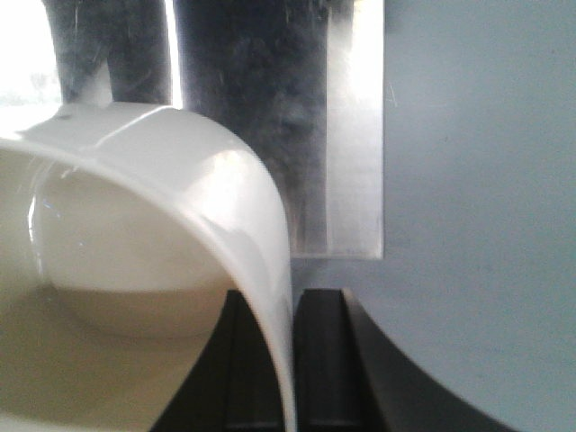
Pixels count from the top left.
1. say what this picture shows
A close view of a shiny white hollow object by black gripper fingers, with a reflective metal item and a grey surface behind.
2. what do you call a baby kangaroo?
A joey.
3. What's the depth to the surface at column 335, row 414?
7.8 cm.
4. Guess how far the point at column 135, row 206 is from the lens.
16.0 cm.
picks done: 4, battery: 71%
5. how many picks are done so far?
4 picks are done.
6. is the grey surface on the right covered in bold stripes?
No, it's plain grey.
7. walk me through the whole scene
A glossy white, rounded, hollow object fills much of the left side, very close to the camera. Behind it is a shiny metal item with a flat rim and dark reflections, on a plain grey surface. Black gripper fingers show at the bottom edge.
